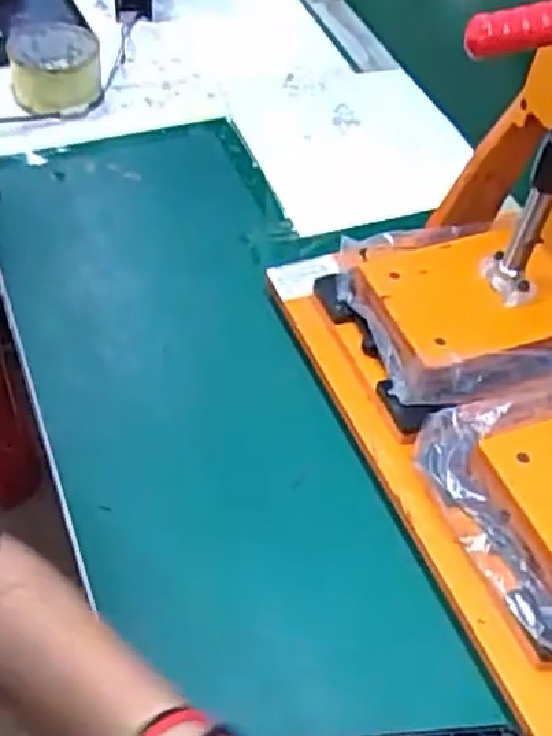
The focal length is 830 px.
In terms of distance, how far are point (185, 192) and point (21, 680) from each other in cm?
49.6

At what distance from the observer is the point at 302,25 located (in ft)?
3.142

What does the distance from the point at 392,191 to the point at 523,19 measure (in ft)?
1.393

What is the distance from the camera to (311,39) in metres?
0.933

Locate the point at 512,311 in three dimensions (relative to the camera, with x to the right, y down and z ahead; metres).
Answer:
(0.156, -0.036, 0.580)

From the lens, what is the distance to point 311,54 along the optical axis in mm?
901

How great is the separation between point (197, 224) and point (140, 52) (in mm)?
266

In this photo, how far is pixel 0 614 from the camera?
34.0 cm

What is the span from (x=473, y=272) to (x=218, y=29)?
531 millimetres

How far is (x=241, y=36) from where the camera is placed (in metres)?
0.964

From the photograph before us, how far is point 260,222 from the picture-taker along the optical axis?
2.360ft

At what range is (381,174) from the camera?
2.759 feet

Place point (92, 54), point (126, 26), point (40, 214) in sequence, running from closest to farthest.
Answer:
point (40, 214) < point (92, 54) < point (126, 26)

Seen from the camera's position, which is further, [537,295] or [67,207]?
[67,207]

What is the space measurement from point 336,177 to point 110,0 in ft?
1.125

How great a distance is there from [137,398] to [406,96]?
1.360 ft

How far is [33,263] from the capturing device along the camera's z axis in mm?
693

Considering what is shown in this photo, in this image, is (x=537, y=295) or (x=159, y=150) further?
(x=159, y=150)

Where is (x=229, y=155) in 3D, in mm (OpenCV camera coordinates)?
(-45, -192, 781)

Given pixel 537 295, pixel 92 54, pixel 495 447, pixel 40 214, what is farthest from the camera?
pixel 92 54

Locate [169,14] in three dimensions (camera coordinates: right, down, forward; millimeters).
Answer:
(-122, -393, 965)

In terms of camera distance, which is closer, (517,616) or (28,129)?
(517,616)

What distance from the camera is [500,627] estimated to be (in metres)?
0.471
